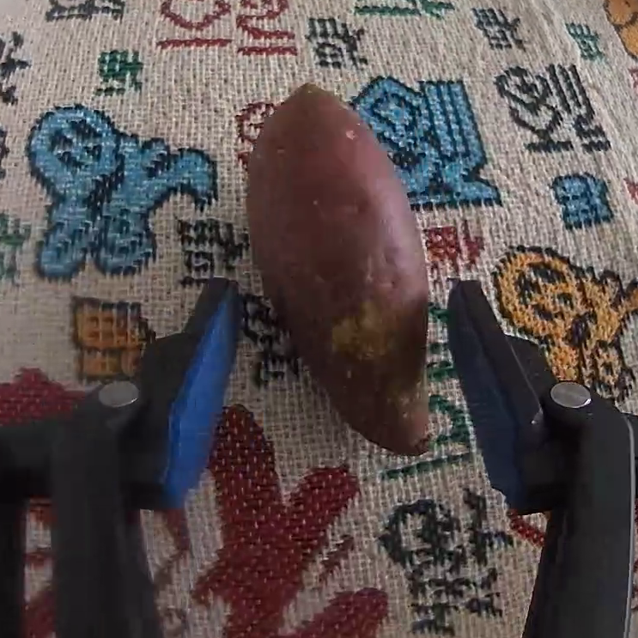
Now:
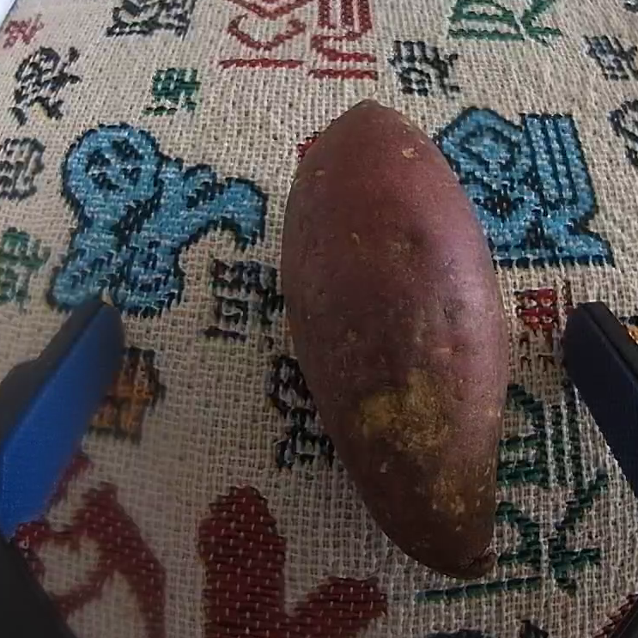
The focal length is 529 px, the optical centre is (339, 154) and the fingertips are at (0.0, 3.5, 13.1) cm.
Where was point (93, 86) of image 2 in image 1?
[42, 70]
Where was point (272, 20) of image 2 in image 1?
[200, 1]
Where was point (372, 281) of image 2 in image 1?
[330, 236]
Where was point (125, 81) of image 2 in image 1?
[73, 64]
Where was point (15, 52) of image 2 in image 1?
out of view
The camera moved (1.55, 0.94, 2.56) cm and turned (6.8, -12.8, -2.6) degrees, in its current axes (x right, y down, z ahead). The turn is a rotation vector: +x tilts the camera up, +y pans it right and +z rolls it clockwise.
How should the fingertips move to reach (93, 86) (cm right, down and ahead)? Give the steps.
Match in image 1: (42, 70)
Lens distortion: too large to triangulate
Depth by eye ≈ 15.3 cm
Right of the camera ≈ -7.8 cm
Down from the camera ≈ -2.1 cm
Offset = (right, down, depth) - fingertips = (-7.8, -2.1, 15.3) - (0.0, 3.5, 13.1) = (-7.8, -5.6, 2.2) cm
Between the fingers? no
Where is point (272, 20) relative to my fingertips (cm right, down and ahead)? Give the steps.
Match in image 1: (200, 1)
Lens distortion: too large to triangulate
Depth by eye ≈ 17.0 cm
Right of the camera = (x - centre x) · depth / focal length = (272 - 339) · 17.0 / 529 = -2.2 cm
Down from the camera = (y - centre y) · depth / focal length = (20 - 154) · 17.0 / 529 = -4.3 cm
Offset = (right, down, depth) - fingertips = (-2.2, -4.3, 17.0) - (0.0, 3.5, 13.1) = (-2.2, -7.8, 3.9) cm
Between the fingers? no
